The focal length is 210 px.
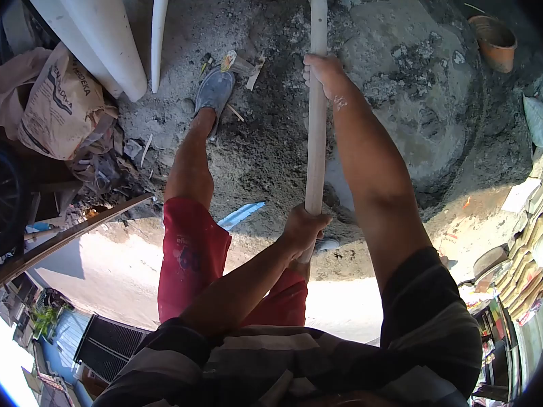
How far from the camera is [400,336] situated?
6.24 inches

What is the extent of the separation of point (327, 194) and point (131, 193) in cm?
108.7

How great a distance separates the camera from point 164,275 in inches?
14.60

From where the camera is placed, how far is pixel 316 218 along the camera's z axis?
0.403 metres

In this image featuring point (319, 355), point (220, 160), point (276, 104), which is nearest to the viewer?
point (319, 355)

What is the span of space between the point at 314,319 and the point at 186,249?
2089mm

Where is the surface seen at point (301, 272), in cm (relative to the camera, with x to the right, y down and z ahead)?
(14.1, 31.5, 92.2)

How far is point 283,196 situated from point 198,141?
0.518 m

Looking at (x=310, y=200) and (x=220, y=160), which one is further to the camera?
(x=220, y=160)

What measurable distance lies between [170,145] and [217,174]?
9.79 inches

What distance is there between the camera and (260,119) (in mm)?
732

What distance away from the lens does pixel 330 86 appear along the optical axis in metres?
0.355

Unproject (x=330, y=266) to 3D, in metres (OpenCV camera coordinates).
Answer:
(0.420, 0.443, 1.398)

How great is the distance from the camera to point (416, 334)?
141mm

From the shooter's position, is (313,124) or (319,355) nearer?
(319,355)

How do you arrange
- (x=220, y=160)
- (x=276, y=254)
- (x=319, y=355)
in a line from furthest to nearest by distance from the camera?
(x=220, y=160) → (x=276, y=254) → (x=319, y=355)

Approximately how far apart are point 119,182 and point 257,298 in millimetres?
1055

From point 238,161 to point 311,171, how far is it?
0.499m

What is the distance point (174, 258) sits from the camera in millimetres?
367

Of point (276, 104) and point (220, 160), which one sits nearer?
point (276, 104)

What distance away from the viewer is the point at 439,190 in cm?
75.8

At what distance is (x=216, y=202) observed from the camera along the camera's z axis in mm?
1065

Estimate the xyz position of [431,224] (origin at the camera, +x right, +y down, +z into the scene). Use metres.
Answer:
(1.071, 0.143, 1.089)
